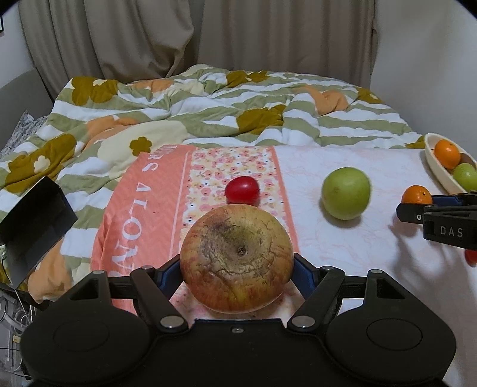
<question>In a photo editor, should I drag the green apple near (346, 187) right or left to bring it horizontally closer to the blemished brown apple near (235, 261)?</question>
<answer>left</answer>
<question>Would the green apple near (346, 187) have to shift right in the image to move horizontally toward the small red fruit near (242, 190)?</question>
<answer>no</answer>
<question>If the arm drove the camera straight at either of the blemished brown apple near (235, 261) or the green apple near (346, 187) at the same speed, which would leave less time to stop before impact?</question>
<answer>the blemished brown apple</answer>
<question>In a depth image where larger numbers mean farther from the camera, which would have the larger value, the blemished brown apple near (235, 261) or the small red fruit near (242, 190)?</question>
<answer>the small red fruit</answer>
